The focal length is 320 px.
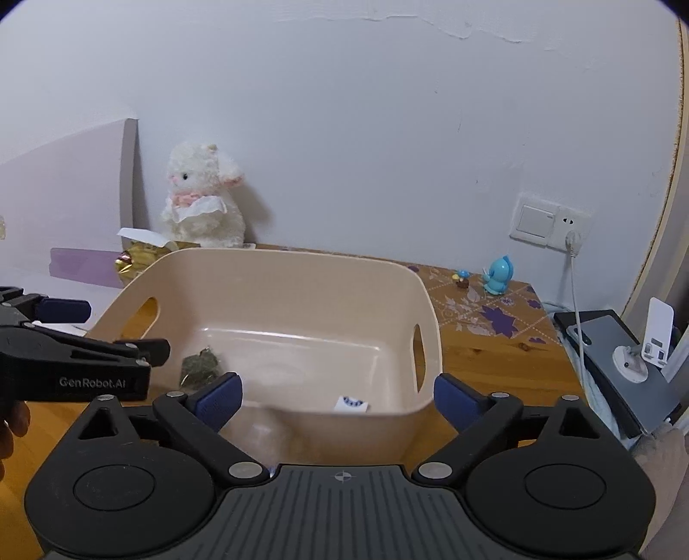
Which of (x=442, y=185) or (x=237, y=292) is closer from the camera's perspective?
(x=237, y=292)

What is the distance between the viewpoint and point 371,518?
0.04m

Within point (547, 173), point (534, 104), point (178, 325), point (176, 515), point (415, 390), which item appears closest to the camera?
point (176, 515)

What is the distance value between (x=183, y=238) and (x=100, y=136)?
364mm

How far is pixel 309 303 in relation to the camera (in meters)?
0.38

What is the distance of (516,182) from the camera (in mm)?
495

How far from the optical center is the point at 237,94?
1.583 ft

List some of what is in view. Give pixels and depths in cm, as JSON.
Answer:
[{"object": "wooden table", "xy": [487, 348], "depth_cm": 41.9}]

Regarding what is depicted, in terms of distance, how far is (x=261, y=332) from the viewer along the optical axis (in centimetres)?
40.9

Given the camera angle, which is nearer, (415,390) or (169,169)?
(415,390)

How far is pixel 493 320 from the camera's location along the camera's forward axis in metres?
0.48

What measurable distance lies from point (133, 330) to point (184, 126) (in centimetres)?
41.5

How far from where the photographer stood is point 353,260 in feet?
1.15

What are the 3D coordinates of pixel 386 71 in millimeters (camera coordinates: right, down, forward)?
(76, -384, 432)

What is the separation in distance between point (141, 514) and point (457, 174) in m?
0.59

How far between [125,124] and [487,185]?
2.428ft

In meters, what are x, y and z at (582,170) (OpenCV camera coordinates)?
(0.461, -0.252, 0.447)

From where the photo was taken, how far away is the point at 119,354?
138 mm
